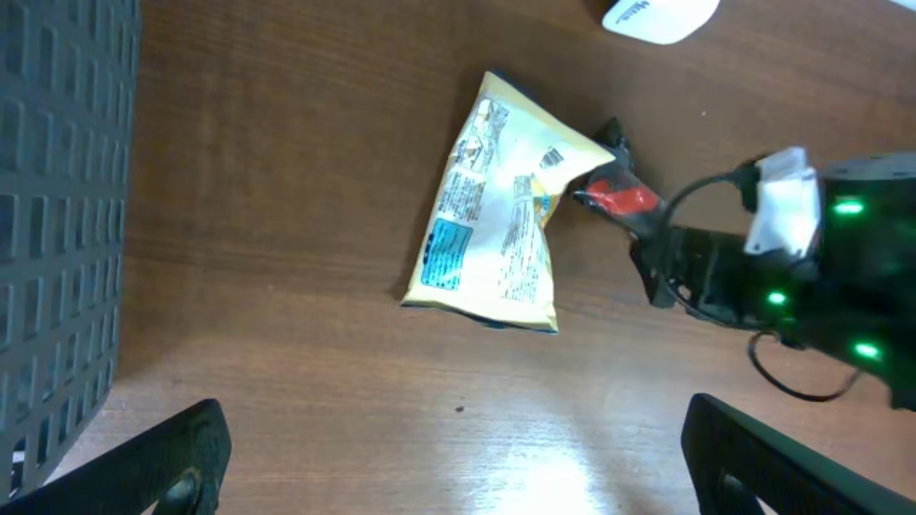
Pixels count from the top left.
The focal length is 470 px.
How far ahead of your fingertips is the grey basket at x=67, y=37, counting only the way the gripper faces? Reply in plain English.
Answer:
The remaining forward travel before the fingers are even with the grey basket at x=67, y=37 is 17.5 cm.
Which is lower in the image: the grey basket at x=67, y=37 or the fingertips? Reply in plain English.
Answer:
The fingertips are lower in the image.
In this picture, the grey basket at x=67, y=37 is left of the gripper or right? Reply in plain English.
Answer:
For alignment with the grey basket at x=67, y=37, the direction of travel is left.
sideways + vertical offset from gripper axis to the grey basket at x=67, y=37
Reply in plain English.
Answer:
Aligning the claw with the grey basket at x=67, y=37 in the tool frame takes 18.9 cm to the left and 7.0 cm up.
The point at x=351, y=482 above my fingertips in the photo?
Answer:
No.
